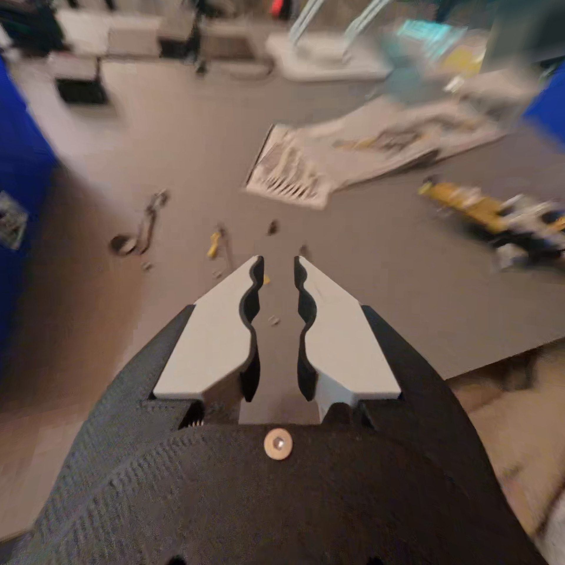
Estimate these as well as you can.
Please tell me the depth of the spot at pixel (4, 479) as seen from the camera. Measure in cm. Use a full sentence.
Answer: The distance from the camera to the spot at pixel (4, 479) is 15.3 centimeters.
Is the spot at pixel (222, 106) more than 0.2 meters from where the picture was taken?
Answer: yes
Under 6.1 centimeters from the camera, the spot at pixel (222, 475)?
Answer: yes
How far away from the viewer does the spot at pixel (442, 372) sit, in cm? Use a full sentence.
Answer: From the viewpoint of this photo, the spot at pixel (442, 372) is 21.8 centimeters away.
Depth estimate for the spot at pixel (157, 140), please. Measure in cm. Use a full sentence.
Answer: Relative to the camera, the spot at pixel (157, 140) sits at a depth of 31.4 centimeters.
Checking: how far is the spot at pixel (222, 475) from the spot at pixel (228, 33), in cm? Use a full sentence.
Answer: The direct distance between the spot at pixel (222, 475) and the spot at pixel (228, 33) works out to 70.3 centimeters.
